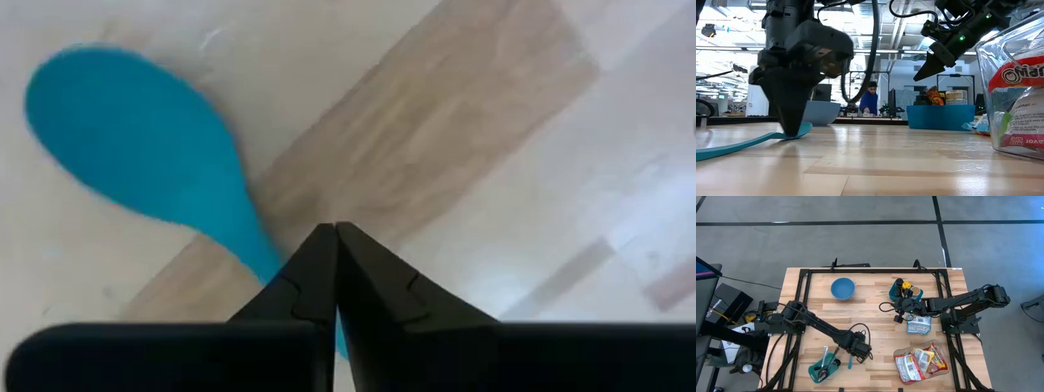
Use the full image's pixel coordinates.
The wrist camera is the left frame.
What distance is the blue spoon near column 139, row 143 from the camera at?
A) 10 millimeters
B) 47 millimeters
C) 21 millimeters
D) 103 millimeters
D
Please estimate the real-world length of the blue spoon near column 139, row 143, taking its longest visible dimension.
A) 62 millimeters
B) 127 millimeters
A
